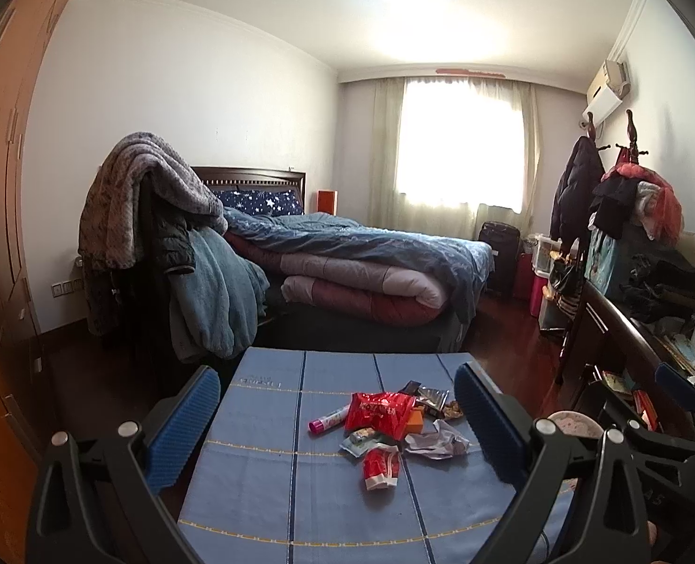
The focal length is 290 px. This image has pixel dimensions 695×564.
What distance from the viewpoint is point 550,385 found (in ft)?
4.323

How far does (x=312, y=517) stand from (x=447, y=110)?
364.9cm

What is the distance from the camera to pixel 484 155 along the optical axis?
9.060 feet

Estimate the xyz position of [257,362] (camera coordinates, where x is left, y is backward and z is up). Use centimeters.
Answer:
(20.3, -61.2, -18.1)

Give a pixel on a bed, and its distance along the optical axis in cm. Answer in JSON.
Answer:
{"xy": [362, 264], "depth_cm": 88.1}

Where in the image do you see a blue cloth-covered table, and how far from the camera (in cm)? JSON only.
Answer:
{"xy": [253, 498], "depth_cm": 28.9}

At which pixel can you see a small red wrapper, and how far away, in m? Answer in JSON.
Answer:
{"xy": [380, 468], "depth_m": 0.333}

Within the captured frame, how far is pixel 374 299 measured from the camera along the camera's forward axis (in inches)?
33.85

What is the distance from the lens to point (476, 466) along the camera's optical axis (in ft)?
1.169

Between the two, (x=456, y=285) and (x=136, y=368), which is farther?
(x=136, y=368)

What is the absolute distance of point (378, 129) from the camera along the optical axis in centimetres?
328.8

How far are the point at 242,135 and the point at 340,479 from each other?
9.031 ft

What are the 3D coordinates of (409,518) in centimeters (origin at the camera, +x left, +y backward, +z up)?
(-8.4, -27.7, -30.8)

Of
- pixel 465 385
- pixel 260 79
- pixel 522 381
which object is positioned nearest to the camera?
pixel 465 385

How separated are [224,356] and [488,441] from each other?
73.6 cm

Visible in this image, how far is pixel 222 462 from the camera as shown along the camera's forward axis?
337 mm

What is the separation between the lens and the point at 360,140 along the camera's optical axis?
343.6cm

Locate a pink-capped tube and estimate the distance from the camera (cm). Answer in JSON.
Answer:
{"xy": [329, 419], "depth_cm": 43.9}

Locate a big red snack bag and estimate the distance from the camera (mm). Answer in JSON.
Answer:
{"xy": [378, 414], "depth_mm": 429}

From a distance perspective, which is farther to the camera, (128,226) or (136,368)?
(136,368)

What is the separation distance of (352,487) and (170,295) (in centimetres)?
62.8

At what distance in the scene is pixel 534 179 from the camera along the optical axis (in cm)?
251.8
